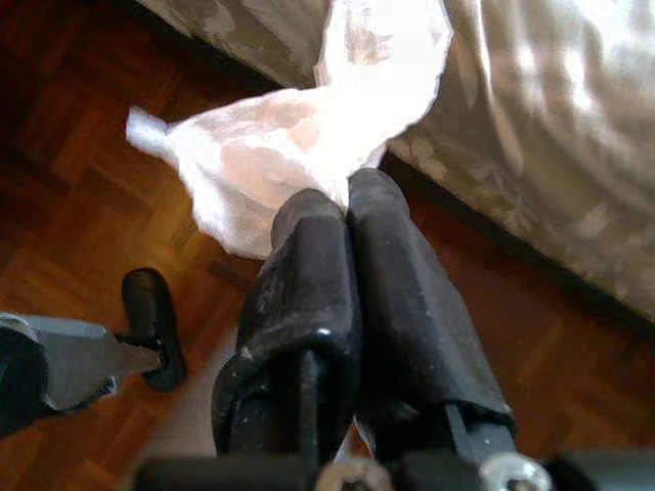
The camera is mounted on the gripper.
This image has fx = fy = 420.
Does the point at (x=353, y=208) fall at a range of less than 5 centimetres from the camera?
no

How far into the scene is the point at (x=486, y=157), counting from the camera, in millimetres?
About 367 millimetres from the camera.

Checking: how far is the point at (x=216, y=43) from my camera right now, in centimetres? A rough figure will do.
Looks like 49 centimetres.

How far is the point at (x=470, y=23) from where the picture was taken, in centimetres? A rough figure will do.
27 centimetres, roughly.

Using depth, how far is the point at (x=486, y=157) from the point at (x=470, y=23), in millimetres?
126 millimetres or so.

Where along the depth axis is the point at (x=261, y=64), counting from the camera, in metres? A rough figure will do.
Estimated at 0.48 metres.

